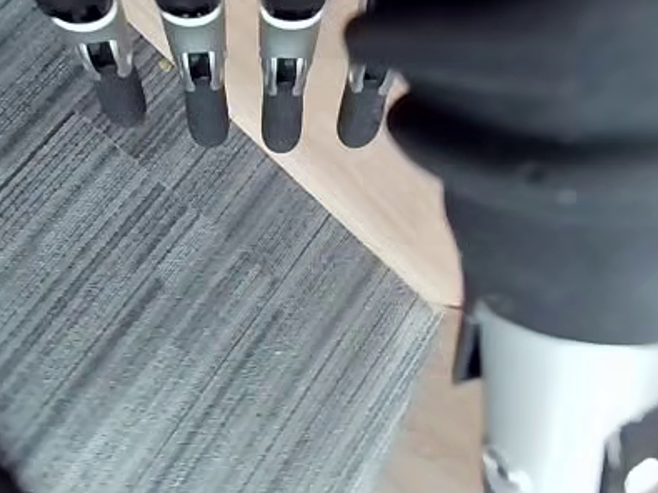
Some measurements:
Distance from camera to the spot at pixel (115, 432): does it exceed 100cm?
Nope
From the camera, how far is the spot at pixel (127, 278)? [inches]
It's 21.8in away.
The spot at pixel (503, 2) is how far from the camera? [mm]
About 44mm.
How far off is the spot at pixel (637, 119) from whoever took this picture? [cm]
Approximately 4.5cm.
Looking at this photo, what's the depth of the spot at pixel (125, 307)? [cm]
I'd say 55.3cm.
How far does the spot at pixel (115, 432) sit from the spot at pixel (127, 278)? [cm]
17.1cm or so.
